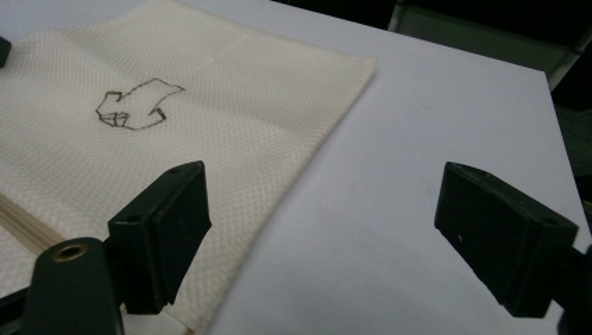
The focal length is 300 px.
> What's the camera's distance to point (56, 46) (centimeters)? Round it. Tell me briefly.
Point (56, 46) lies at roughly 29 centimeters from the camera.
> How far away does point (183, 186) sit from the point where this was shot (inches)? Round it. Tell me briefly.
Point (183, 186) lies at roughly 3 inches from the camera.
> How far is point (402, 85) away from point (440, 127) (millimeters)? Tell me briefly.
A straight line from point (402, 85) to point (440, 127) would be 67 millimeters long.
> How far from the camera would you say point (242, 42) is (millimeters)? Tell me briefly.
From the lens, point (242, 42) is about 334 millimeters away.
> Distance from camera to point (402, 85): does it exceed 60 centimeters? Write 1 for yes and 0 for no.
0
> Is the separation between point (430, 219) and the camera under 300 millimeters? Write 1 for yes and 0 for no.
1
